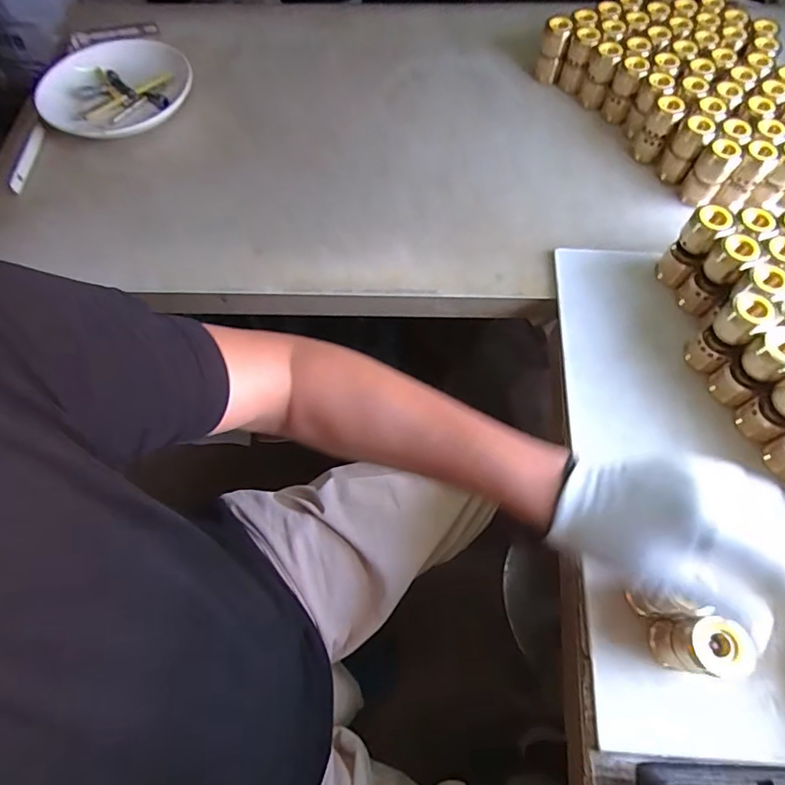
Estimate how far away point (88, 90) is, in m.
0.67
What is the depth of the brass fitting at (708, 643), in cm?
39.0
